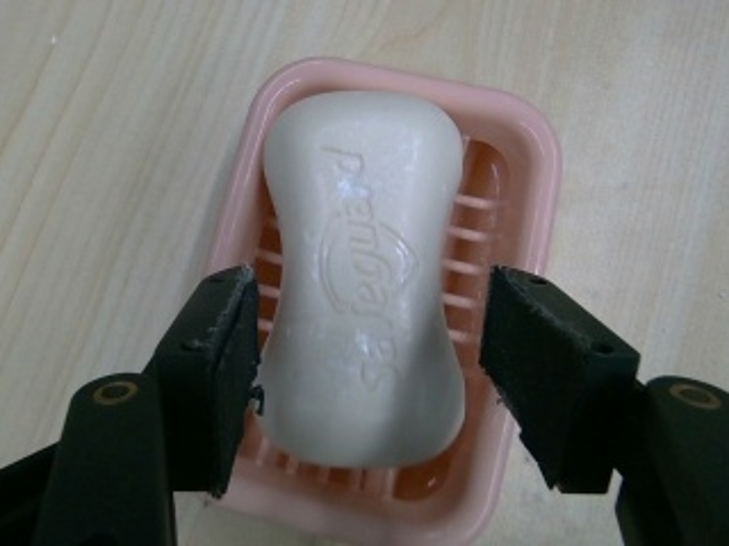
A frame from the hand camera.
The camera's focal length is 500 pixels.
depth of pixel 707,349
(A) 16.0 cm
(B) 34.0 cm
(A) 16.0 cm
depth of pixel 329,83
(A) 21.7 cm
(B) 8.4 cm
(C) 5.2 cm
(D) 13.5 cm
(D) 13.5 cm
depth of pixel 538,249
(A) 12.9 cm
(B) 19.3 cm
(A) 12.9 cm
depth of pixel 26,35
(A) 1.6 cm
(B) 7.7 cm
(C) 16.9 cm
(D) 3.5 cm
(C) 16.9 cm
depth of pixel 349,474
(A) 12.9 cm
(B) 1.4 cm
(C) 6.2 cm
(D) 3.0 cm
(A) 12.9 cm
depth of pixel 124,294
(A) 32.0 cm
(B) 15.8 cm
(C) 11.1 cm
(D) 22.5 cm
(B) 15.8 cm
